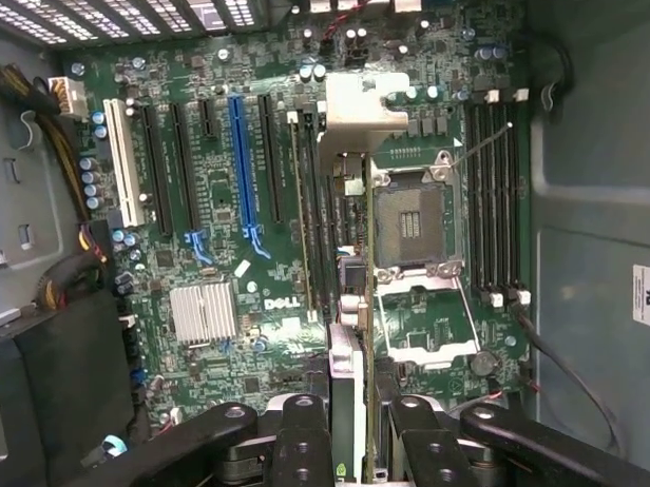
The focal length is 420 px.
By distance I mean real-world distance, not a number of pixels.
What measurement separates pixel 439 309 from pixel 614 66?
18.8 centimetres

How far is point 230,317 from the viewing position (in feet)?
1.002

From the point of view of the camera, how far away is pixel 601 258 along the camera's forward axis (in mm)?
241

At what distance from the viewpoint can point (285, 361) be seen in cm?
32.1

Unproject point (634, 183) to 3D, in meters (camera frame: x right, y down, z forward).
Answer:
(0.159, -0.031, 0.212)

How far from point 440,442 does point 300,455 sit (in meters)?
0.029

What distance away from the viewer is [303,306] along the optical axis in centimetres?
31.5

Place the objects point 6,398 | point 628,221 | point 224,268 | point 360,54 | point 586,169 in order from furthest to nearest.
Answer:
point 224,268 > point 360,54 > point 586,169 > point 628,221 > point 6,398

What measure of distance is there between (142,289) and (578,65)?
326 millimetres

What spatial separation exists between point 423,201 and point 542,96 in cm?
10.6

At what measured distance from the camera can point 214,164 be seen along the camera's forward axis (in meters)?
0.296

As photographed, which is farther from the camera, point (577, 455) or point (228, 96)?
point (228, 96)

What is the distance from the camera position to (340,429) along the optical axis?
0.405 ft

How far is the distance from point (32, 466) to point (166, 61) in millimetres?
251

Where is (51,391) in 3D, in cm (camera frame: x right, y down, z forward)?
(-14.1, 7.7, 21.1)

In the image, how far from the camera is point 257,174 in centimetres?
29.8

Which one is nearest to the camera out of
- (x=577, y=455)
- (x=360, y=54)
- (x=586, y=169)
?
(x=577, y=455)

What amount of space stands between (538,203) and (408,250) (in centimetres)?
10.0

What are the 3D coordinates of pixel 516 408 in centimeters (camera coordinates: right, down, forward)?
(16.3, 14.1, 35.0)

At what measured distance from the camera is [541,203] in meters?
0.298

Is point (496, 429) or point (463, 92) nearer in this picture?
point (496, 429)

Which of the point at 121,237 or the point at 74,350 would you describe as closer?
the point at 74,350

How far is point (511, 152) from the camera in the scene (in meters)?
0.300
